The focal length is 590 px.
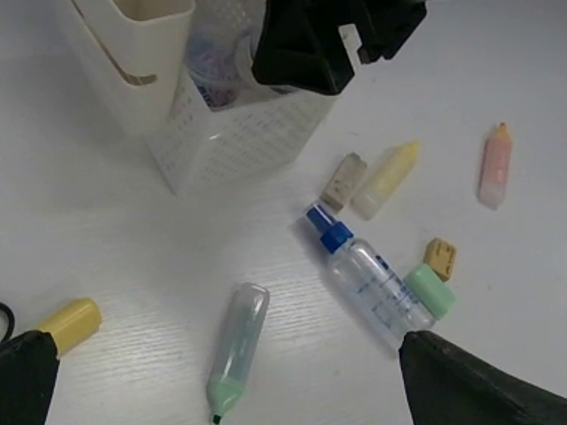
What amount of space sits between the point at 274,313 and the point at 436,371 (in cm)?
30.5

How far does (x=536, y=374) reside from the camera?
484 millimetres

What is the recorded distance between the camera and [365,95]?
0.57 metres

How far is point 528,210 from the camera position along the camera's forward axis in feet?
1.90

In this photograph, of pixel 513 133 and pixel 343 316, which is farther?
pixel 513 133

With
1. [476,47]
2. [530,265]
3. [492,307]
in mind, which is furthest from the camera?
[476,47]

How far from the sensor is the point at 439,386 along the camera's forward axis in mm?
121

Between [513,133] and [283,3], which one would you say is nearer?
[283,3]

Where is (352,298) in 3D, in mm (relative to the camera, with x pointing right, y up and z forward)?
(53, -67, 452)

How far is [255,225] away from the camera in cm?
45.6

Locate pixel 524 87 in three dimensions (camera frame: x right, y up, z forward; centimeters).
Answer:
(26.3, 13.5, 67.2)

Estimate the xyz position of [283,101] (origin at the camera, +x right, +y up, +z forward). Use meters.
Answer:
(-0.001, 0.072, 0.392)

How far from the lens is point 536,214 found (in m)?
0.58

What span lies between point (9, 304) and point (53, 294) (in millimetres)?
27

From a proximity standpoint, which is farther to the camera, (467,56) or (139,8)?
(467,56)

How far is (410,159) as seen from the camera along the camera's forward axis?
0.54 metres

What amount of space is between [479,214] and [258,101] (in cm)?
27.1

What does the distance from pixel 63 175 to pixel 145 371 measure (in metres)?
0.15

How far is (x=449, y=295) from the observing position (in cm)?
46.8

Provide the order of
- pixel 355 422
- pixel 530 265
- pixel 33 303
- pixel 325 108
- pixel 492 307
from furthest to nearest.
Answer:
1. pixel 530 265
2. pixel 492 307
3. pixel 325 108
4. pixel 355 422
5. pixel 33 303

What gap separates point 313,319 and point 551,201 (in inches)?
12.02

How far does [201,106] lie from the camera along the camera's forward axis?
0.36 m

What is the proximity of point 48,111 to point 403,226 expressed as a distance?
30.0cm
